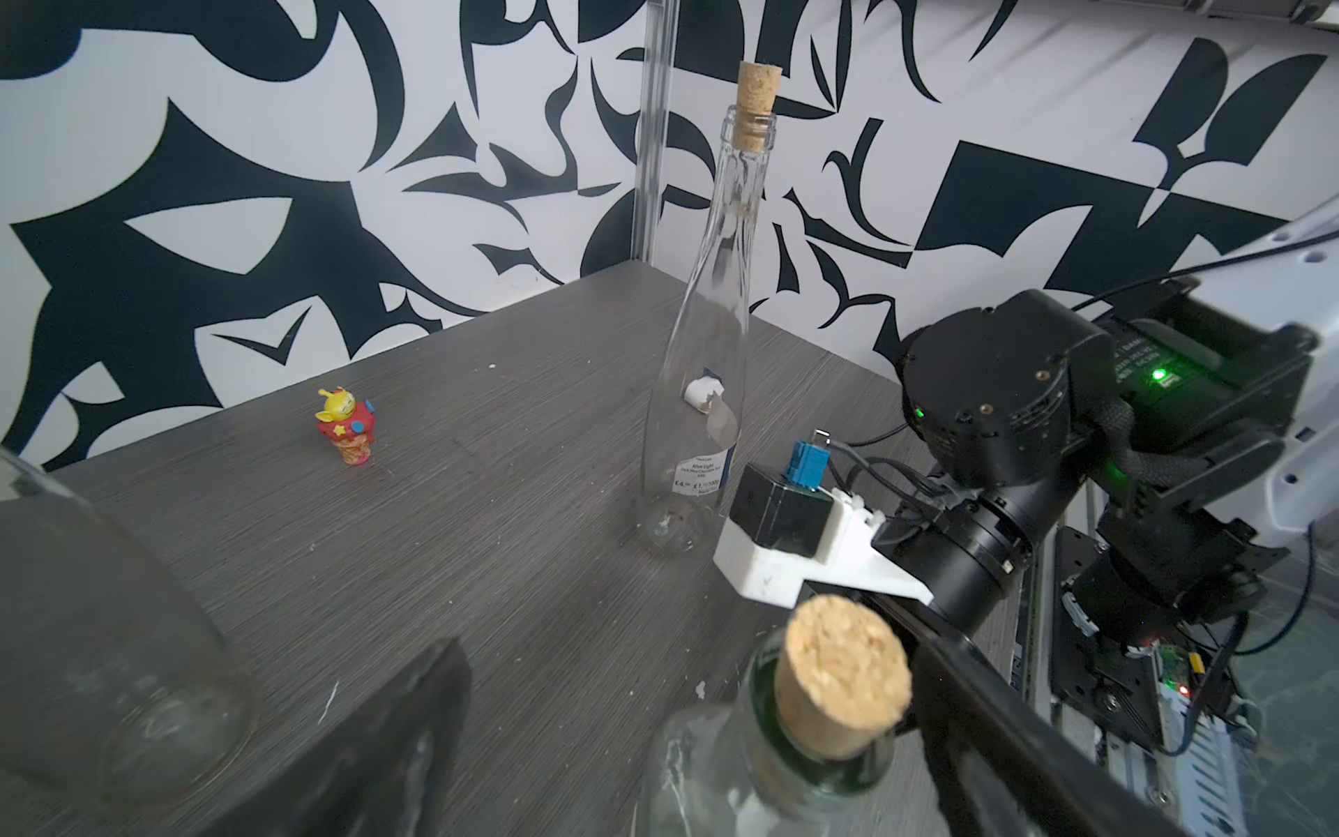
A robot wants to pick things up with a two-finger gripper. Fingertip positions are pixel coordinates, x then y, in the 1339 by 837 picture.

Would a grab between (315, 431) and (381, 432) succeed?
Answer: Yes

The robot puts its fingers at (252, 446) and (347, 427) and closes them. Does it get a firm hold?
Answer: No

